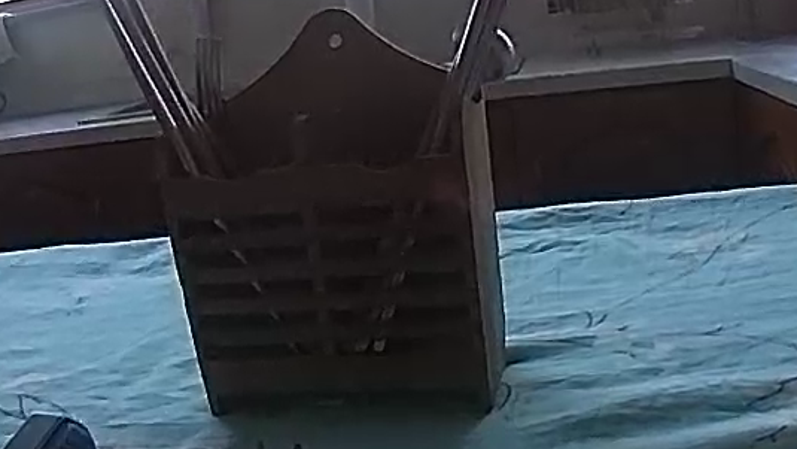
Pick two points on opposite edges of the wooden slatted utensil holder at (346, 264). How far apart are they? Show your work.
Physical size ~ 18.6 cm
Edges: (313, 18), (345, 396)
Size in pixels = sqrt((345 - 313)**2 + (396 - 18)**2) = 379 px
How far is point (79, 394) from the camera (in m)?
0.45
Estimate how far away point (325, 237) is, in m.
0.40
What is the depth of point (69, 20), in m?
2.04
